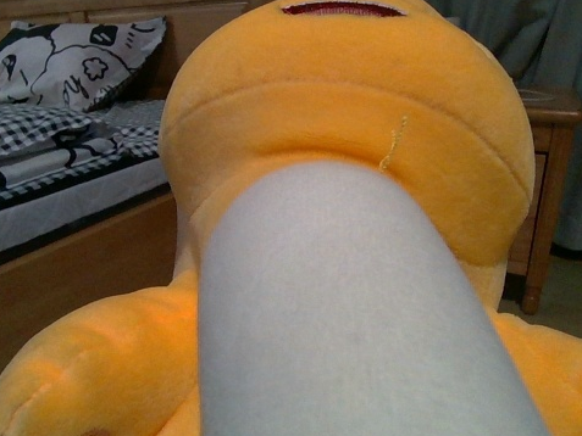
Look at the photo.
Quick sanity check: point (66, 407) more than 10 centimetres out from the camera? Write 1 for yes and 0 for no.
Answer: 0
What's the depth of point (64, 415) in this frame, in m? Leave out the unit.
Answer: 0.076
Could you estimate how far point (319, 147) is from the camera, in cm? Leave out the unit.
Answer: 9.7
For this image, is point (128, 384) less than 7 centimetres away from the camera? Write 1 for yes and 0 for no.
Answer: 0
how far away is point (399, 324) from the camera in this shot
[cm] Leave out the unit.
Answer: 6.7
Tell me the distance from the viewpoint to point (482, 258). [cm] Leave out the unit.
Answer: 11.3
